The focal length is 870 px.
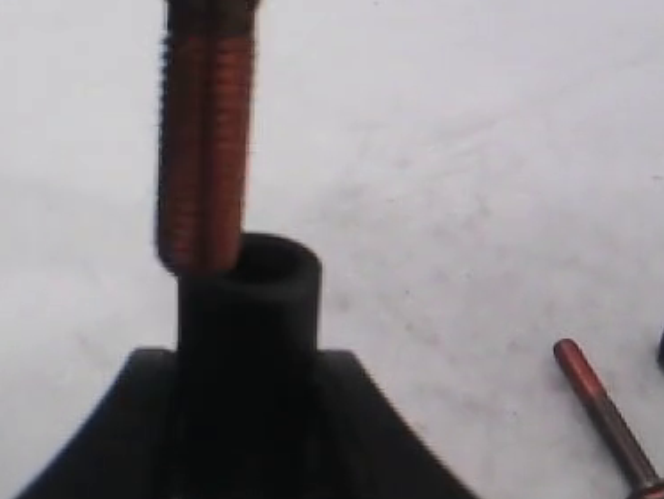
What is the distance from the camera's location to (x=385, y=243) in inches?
15.67

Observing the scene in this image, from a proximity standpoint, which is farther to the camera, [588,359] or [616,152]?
[616,152]

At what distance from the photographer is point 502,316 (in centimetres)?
37.1

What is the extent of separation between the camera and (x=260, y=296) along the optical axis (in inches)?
4.02

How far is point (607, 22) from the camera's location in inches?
19.72

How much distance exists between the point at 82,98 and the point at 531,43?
252 millimetres

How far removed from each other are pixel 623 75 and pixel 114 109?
271 mm

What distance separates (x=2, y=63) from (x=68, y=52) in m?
0.039

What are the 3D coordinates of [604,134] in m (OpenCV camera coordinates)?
(0.132, -0.057, 0.441)

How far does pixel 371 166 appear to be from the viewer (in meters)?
0.430

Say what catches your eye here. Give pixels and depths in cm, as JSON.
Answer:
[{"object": "black sleeve", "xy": [246, 375], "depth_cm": 10.4}, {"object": "bolt", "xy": [618, 435], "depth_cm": 32.6}]

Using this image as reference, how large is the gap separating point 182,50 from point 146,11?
470mm

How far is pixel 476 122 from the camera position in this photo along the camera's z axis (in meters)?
0.449

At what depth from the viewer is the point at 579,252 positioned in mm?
392

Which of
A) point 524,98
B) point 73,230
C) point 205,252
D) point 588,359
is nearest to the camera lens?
point 205,252

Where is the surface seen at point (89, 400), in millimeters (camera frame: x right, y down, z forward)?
(-97, 60, 347)

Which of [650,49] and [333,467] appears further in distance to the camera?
[650,49]

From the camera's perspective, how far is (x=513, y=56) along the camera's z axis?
485 millimetres
